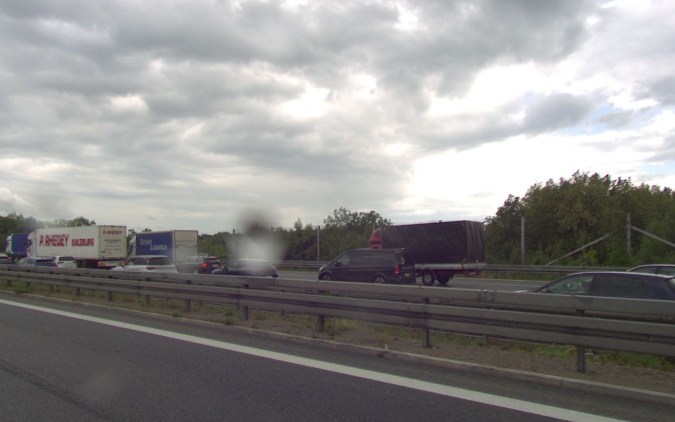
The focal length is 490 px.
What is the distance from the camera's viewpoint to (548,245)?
55.7 m

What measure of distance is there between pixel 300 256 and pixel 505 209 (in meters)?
29.9

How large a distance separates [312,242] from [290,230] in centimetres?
987

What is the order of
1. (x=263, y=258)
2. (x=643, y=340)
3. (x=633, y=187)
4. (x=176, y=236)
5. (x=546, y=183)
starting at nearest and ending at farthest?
1. (x=643, y=340)
2. (x=176, y=236)
3. (x=263, y=258)
4. (x=633, y=187)
5. (x=546, y=183)

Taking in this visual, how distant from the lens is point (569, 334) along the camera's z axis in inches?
213

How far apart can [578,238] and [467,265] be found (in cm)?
3459

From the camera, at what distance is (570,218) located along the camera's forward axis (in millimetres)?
54094

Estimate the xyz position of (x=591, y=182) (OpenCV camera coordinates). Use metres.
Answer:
(27.93, -2.93, 55.42)

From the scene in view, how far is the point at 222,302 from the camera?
366 inches

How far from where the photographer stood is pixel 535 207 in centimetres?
6134

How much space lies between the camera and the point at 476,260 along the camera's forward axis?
2391cm

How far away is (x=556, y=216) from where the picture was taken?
5638 centimetres

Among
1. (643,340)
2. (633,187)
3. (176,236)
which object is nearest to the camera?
(643,340)

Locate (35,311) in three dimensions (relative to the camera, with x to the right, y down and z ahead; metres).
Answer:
(-7.30, 2.36, 11.26)

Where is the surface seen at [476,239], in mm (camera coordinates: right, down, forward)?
(6724, 1367, 23959)

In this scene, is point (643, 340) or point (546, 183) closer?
point (643, 340)

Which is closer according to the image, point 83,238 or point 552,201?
point 83,238

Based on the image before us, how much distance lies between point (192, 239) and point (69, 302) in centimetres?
3010

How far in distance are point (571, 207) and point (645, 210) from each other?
7.00 m

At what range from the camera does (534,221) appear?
5791cm

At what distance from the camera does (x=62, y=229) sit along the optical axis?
44.7m

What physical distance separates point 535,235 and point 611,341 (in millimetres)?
57597

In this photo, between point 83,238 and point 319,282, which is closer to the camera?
point 319,282
